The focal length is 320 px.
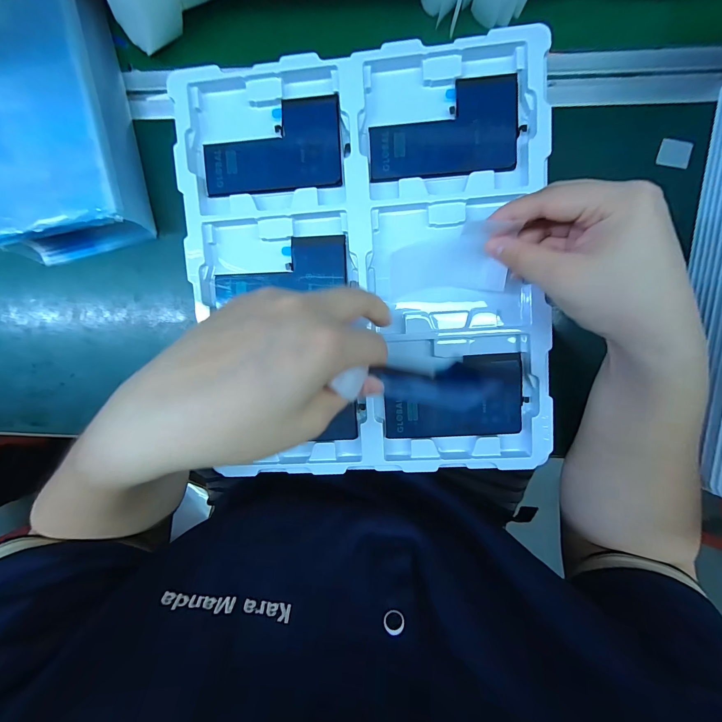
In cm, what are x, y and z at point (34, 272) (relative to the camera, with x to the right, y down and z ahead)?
(-31.3, -8.5, 30.9)

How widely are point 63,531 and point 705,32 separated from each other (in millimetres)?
607

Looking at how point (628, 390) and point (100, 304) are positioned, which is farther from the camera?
point (100, 304)

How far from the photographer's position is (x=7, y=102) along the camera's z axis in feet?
0.846

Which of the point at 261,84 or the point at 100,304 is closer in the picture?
the point at 261,84

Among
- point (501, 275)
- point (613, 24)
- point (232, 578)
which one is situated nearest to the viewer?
point (232, 578)

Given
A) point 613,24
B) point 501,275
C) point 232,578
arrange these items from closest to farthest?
point 232,578, point 501,275, point 613,24

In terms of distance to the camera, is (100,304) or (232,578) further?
(100,304)

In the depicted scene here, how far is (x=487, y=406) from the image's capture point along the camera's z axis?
0.260m

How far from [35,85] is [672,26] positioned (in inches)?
20.07

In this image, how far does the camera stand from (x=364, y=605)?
19.1 centimetres

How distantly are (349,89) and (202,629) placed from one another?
1.179 feet

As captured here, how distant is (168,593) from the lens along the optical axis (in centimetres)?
18.7

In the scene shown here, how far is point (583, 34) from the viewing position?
266 mm

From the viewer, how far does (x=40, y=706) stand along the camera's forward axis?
134 mm

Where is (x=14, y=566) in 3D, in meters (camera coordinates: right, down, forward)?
(-0.209, 0.124, 0.195)

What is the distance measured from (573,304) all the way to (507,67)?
0.185 m

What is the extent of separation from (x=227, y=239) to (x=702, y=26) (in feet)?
1.378

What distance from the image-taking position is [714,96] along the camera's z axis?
26.1 cm

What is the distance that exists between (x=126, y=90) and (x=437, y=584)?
0.467 metres

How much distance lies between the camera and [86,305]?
314 millimetres

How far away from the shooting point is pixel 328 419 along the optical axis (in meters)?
0.169

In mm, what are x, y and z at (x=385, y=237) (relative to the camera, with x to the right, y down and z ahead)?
(20, -98, 256)
